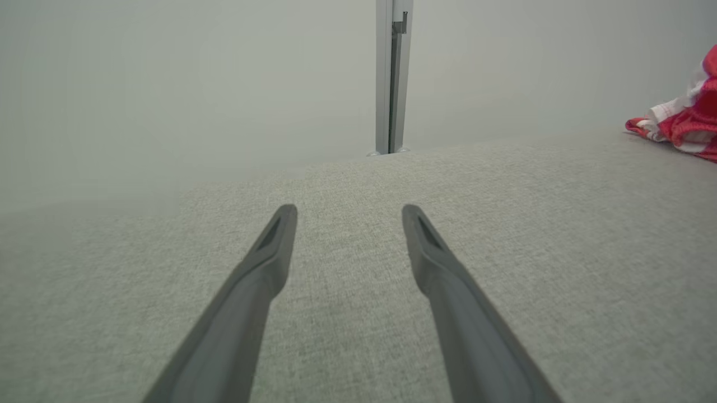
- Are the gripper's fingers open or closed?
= The gripper's fingers are open, with a gap between them.
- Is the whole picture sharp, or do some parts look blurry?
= Some parts look blurry, especially the gripper fingers close to the camera.
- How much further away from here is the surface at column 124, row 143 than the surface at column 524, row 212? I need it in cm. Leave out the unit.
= 28.1
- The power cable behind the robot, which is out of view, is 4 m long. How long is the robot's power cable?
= 4 m
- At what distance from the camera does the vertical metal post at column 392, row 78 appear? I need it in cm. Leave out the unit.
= 54.2
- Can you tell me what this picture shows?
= Two grey gripper fingers reach over a plain greyish surface, with an upright metal post at the back and some red and white fabric off to the right.
